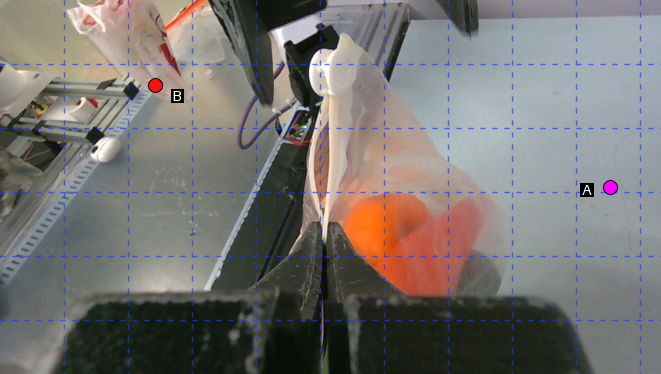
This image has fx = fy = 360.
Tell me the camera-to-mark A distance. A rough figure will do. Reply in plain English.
From the viewpoint of this photo, mark A is 406mm away.
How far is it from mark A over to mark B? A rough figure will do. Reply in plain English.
Straight-line distance, mark A to mark B: 710mm.
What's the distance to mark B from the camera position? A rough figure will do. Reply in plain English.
The distance between the lens and mark B is 655mm.
